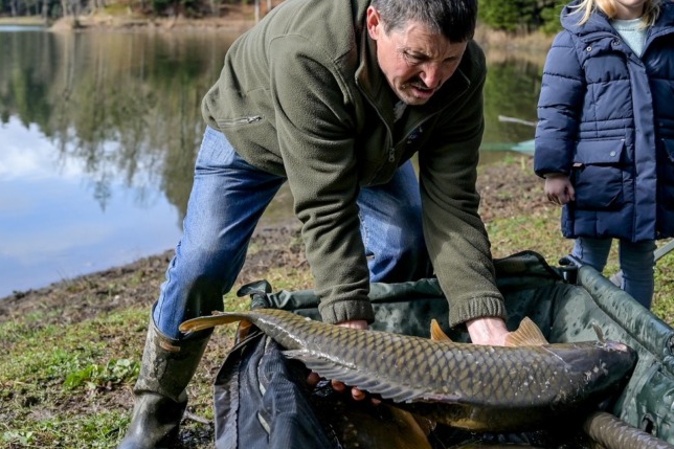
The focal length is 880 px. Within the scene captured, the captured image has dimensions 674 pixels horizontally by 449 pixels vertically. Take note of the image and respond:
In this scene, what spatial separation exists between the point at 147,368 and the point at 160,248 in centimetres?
621

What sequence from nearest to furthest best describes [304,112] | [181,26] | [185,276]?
[304,112] < [185,276] < [181,26]

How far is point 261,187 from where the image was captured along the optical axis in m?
3.22

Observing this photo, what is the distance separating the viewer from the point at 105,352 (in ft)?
15.3

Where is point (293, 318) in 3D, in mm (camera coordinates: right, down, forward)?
(-136, 294, 2767)

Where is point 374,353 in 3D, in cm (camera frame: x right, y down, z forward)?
(11, 37, 256)

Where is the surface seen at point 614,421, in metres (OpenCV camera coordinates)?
(0.79, 0.56, 2.52)

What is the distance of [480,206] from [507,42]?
2697 cm

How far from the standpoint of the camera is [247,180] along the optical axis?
3149 millimetres

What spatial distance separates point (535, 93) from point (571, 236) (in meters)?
16.3

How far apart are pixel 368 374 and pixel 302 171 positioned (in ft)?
2.14

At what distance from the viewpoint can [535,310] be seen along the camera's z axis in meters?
3.31

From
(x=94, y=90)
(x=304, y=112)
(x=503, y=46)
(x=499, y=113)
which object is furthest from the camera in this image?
(x=503, y=46)

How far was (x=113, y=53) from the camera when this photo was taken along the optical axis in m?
36.4

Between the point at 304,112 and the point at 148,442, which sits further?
the point at 148,442

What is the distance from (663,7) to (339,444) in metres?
2.47

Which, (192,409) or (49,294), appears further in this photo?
(49,294)

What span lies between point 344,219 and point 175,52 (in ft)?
115

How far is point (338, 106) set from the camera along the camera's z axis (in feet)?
8.63

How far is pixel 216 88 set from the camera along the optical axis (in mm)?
3296

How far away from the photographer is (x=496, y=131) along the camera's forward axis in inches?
593

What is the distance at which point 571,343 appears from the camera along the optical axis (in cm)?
273

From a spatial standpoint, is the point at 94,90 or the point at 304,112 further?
the point at 94,90
